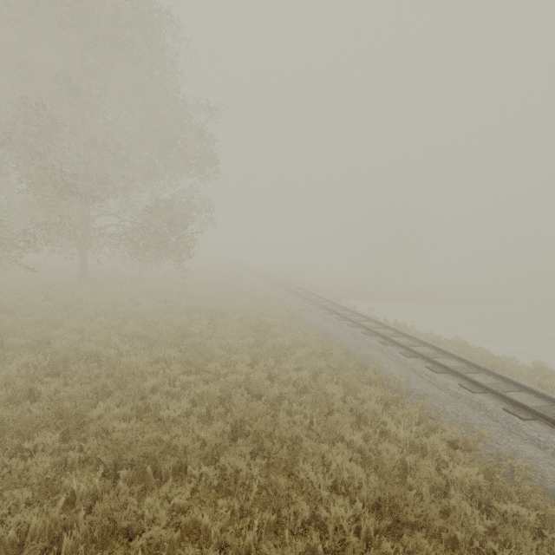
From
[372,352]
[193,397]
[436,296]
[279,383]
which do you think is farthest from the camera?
[436,296]

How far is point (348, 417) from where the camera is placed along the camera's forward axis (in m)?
6.58

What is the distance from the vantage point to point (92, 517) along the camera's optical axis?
3271 mm

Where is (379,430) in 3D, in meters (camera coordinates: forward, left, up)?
(6.38, -2.34, -3.52)

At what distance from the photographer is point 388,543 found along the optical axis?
3641mm

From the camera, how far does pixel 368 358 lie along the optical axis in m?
10.1

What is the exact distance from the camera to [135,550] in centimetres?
345

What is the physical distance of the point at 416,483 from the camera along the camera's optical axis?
4805 mm

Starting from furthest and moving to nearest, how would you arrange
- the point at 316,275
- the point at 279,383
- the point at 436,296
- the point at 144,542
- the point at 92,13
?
the point at 316,275
the point at 436,296
the point at 92,13
the point at 279,383
the point at 144,542

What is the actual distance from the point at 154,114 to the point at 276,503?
19690 mm

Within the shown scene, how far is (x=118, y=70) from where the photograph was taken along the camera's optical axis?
622 inches

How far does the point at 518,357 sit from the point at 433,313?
1329 cm

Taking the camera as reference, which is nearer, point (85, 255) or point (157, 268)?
point (85, 255)

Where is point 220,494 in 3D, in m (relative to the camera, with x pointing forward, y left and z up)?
(4.37, 0.89, -3.42)

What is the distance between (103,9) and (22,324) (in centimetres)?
1361

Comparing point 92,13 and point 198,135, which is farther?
point 198,135

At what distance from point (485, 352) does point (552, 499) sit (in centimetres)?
985

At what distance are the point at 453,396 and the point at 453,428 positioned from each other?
6.50 feet

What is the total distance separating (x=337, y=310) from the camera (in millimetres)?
17359

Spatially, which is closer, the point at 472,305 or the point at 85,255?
the point at 85,255

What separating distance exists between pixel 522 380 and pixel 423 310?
65.1 ft

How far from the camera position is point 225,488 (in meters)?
4.37
